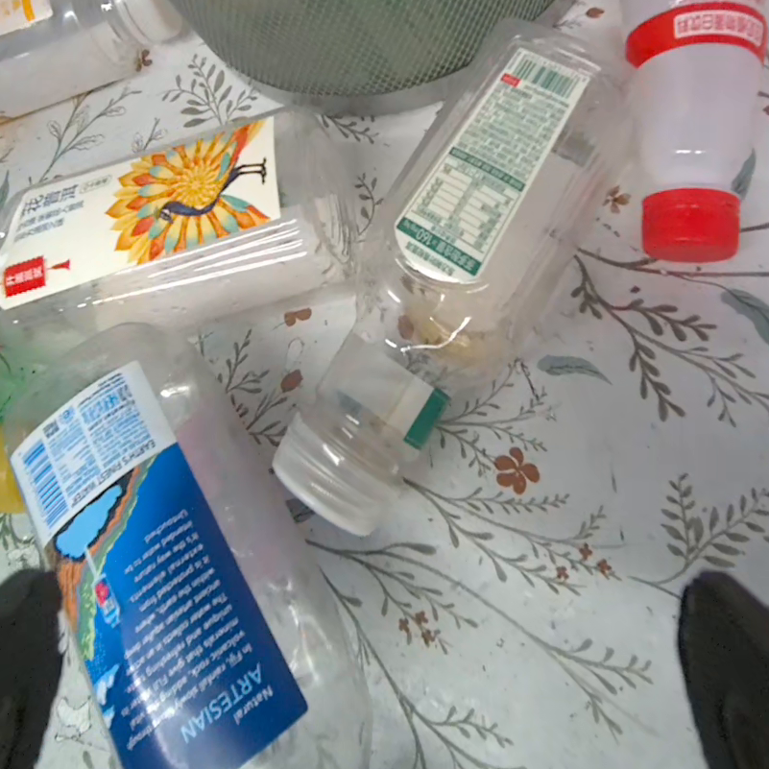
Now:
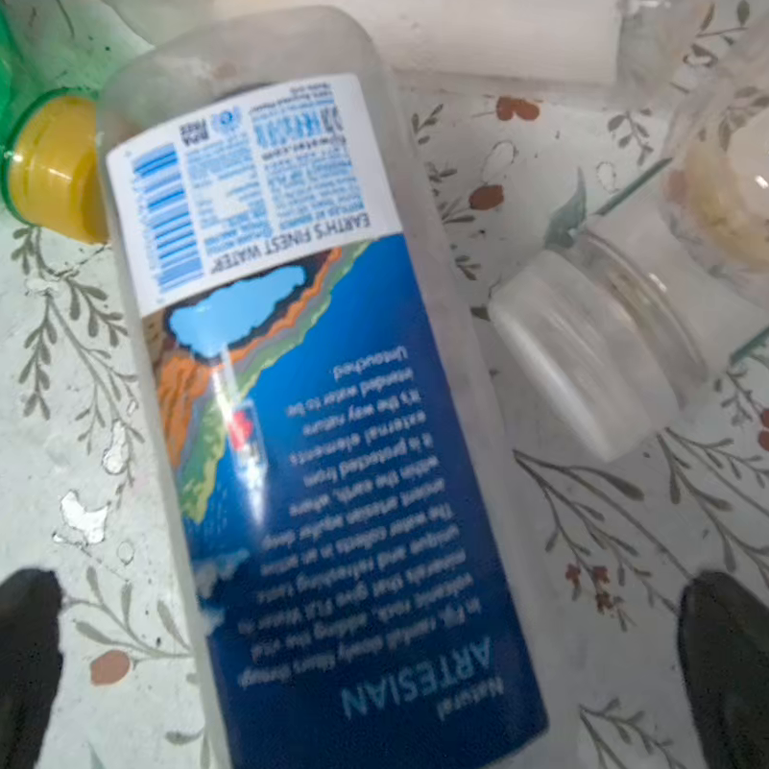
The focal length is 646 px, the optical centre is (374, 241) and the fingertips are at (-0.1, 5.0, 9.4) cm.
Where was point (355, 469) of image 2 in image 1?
[166, 591]
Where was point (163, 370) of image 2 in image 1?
[59, 574]
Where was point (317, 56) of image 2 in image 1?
[115, 357]
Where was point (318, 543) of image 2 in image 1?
[153, 644]
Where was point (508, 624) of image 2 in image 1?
[271, 652]
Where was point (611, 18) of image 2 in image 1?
[280, 269]
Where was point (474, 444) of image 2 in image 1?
[238, 552]
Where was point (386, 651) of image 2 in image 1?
[200, 693]
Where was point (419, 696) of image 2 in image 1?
[223, 713]
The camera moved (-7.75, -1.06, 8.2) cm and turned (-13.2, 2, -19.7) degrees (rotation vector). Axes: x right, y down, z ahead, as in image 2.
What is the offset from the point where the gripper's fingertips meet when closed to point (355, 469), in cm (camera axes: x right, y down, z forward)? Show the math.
In image 1: (166, 591)
Lens distortion: small
With the camera's turn undone = (166, 591) rotated by (13.2, -2, 19.7) degrees = (83, 338)
Shift in x = 83 - 355 = -272 px
Pixels from centre = 83 - 374 = -291 px
Depth = (focal length × move right - pixels from centre × move ahead) / shift = (646 × (-7.75) - (-291) × 8.2) / (-272) = (-5006.5 - (-2386.2)) / (-272) = -2620.3 / (-272) = 9.6 cm
Right of the camera ≈ -0.3 cm
Down from the camera ≈ 3.2 cm
Offset = (right, down, depth) - fingertips = (-0.3, 3.2, 9.6) - (-0.1, 5.0, 9.4) = (-0.2, -1.8, 0.2) cm
Between the fingers? maybe
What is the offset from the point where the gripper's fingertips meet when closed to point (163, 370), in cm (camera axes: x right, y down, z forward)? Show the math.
In image 1: (59, 574)
Lens distortion: small
With the camera's turn undone = (59, 574) rotated by (13.2, -2, 19.7) degrees = (-12, 291)
Shift in x = -12 - 163 = -175 px
Pixels from centre = -12 - 374 = -386 px
Depth = (focal length × move right - pixels from centre × move ahead) / shift = (646 × (-7.75) - (-386) × 8.2) / (-175) = (-5006.5 - (-3165.2)) / (-175) = -1841.3 / (-175) = 10.5 cm
Right of the camera = (x - centre x) × depth / focal length = (163 - 374) × 10.5 / 646 = -3.4 cm
Down from the camera = (y - centre y) × depth / focal length = (370 - 241) × 10.5 / 646 = 2.1 cm
Offset = (right, down, depth) - fingertips = (-3.4, 2.1, 10.5) - (-0.1, 5.0, 9.4) = (-3.3, -2.9, 1.1) cm
Between the fingers? no
